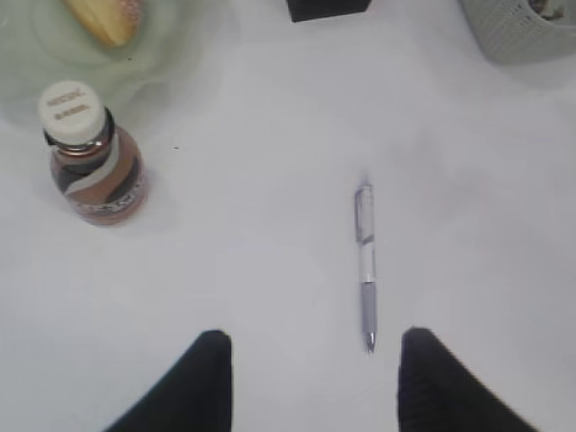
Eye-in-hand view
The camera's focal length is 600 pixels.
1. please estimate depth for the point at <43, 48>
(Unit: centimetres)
49.6 cm
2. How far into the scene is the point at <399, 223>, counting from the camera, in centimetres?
51.0 cm
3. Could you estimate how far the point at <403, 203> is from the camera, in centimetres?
51.5 cm
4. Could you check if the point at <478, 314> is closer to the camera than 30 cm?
no
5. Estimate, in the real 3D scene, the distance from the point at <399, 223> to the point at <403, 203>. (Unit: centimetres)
1.8 cm
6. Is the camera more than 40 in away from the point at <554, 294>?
no
